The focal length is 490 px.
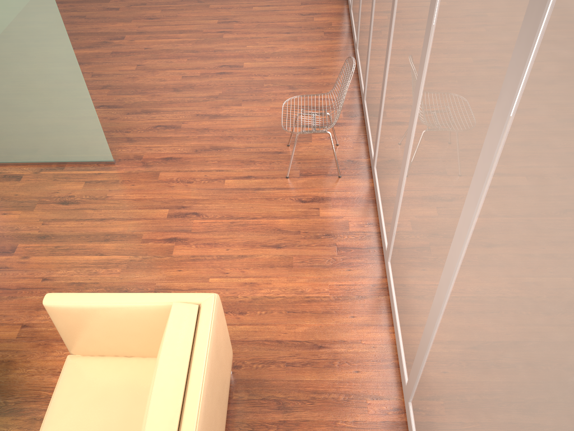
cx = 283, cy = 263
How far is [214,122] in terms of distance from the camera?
15.7ft

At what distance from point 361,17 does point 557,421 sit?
475 cm

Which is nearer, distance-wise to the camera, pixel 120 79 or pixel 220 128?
pixel 220 128

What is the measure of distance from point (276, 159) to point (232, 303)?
5.19ft

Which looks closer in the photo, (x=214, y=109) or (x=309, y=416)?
(x=309, y=416)

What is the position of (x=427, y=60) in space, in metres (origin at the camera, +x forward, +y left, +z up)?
(2.28, -0.67, 0.93)

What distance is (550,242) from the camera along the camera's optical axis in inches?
44.9

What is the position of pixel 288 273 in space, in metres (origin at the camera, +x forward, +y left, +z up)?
(3.51, -0.04, -0.07)

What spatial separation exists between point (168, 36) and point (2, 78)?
2.69 meters

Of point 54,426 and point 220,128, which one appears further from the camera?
point 220,128

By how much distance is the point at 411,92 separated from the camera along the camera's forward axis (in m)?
2.63

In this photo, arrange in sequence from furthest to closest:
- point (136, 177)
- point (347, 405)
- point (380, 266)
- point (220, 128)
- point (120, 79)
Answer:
point (120, 79) > point (220, 128) > point (136, 177) > point (380, 266) > point (347, 405)

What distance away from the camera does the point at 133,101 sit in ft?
16.7

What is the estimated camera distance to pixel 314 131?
396 centimetres

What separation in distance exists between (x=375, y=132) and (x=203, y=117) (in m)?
1.77

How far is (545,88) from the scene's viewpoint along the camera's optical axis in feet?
3.81

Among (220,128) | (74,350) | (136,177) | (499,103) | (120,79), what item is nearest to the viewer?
(499,103)

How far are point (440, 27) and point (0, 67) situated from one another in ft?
10.9

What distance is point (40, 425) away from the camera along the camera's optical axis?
2.84 meters

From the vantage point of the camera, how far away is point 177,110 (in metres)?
4.93

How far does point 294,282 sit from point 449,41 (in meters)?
1.91

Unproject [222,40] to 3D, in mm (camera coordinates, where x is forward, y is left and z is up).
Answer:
(5906, 728, 2665)

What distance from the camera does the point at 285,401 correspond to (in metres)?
2.88
